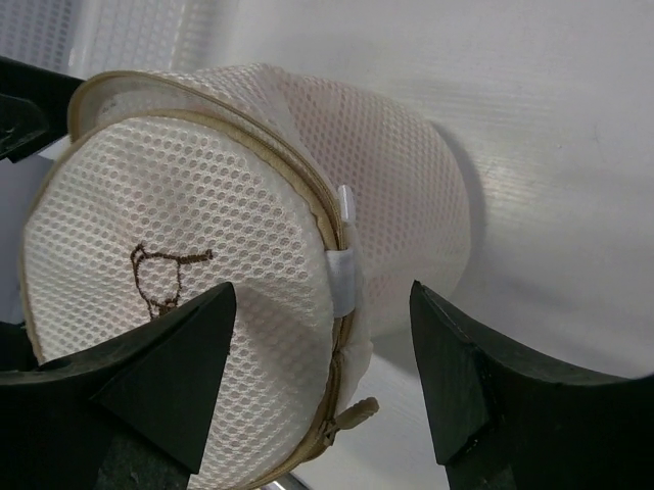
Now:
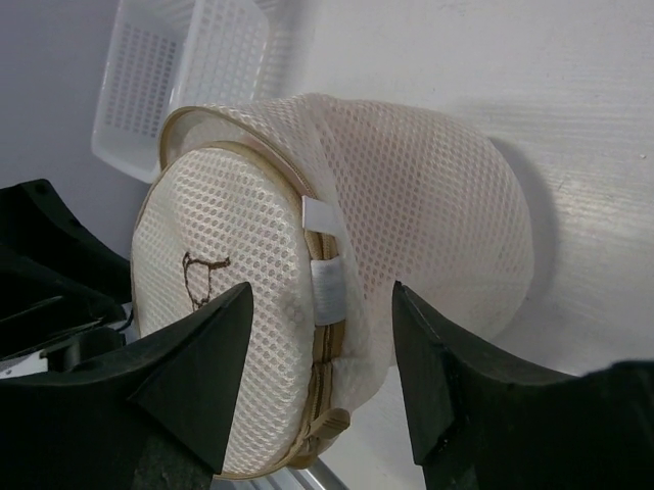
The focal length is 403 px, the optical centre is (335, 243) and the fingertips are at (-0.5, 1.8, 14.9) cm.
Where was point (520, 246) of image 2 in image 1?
[462, 230]
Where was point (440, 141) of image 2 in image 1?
[390, 125]
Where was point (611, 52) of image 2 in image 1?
[533, 46]
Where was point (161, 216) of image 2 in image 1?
[83, 200]
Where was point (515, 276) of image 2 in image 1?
[457, 258]
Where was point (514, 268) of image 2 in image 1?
[456, 251]
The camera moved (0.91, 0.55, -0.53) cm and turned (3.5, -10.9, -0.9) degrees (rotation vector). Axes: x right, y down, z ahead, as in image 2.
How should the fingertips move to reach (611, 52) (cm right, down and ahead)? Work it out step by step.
Match in image 1: (533, 46)
Lens distortion: small
With the camera's turn undone = (533, 46) rotated by (-3.5, 10.9, 0.9) degrees = (635, 58)
Parallax in x = 635 − 611 = 24 px
Pixels from centre = 635 − 335 = 300 px
Depth = (focal length × move right − pixels from centre × move ahead) ÷ parallax = (403 × 0.91 − 300 × (-0.53)) ÷ 24 = (366.73 − (-159)) ÷ 24 = 525.73 ÷ 24 = 21.9 cm
Right of the camera ≈ 15.2 cm
Down from the camera ≈ -10.5 cm
From the fingertips = (right, down, depth) − fingertips = (15.2, -10.5, 21.9) − (-0.5, 1.8, 14.9) = (15.7, -12.3, 7.0) cm
Between the fingers? no
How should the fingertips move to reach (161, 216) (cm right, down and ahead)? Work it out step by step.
Match in image 1: (83, 200)
Lens distortion: too large to triangulate
Estimated depth ≈ 20.6 cm
Right of the camera = (x − centre x) × depth ÷ focal length = (161 − 335) × 20.6 ÷ 403 = -8.9 cm
Down from the camera = (y − centre y) × depth ÷ focal length = (216 − 243) × 20.6 ÷ 403 = -1.4 cm
From the fingertips = (right, down, depth) − fingertips = (-8.9, -1.4, 20.6) − (-0.5, 1.8, 14.9) = (-8.4, -3.2, 5.7) cm
Between the fingers? no
